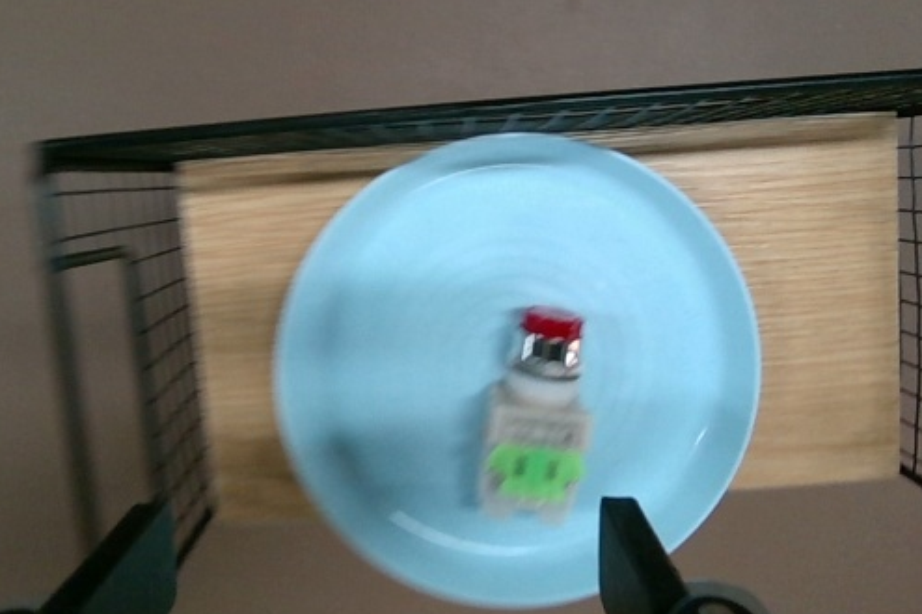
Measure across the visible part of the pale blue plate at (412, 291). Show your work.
Physical size: about 18.2 cm
Edges: (300, 478), (733, 262)
Apparent size = sqrt((733 - 300)^2 + (478 - 262)^2) = 484 px
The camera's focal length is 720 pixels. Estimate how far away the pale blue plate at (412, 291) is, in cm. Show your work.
Depth = focal length * physical size / apparent size = 720 * 18.2 / 484 = 27.1 cm
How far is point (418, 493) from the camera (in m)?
0.29
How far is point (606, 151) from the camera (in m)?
0.26
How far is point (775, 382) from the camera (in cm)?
28.7
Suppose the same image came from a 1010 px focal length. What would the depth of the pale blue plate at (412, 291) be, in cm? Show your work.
Depth = focal length * physical size / apparent size = 1010 * 18.2 / 484 = 38.0 cm
